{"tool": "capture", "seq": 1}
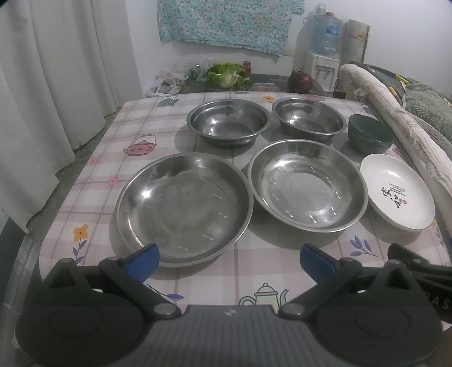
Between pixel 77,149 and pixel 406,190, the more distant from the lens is pixel 77,149.
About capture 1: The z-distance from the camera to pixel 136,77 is 5.0 feet.
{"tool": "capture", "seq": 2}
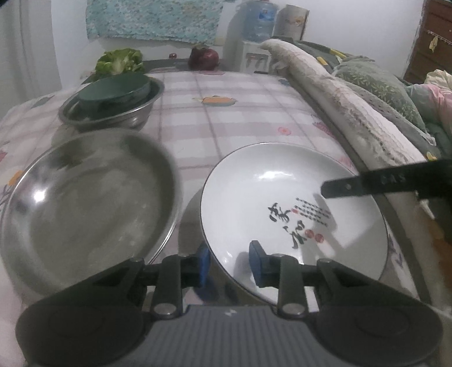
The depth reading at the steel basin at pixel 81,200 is 0.6 feet.
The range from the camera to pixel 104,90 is 0.9 feet.
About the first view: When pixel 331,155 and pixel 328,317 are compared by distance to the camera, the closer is pixel 328,317.
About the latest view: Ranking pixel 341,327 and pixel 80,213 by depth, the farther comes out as pixel 80,213.
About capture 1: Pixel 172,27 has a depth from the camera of 5.5 feet.
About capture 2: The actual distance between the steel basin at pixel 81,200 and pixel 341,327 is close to 0.8 feet.
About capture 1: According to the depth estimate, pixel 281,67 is 6.4 feet from the camera.
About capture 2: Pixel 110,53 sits 1.8 feet from the camera.
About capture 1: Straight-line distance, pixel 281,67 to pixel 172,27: 3.8 feet.
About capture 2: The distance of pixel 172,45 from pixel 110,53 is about 4.7 feet.
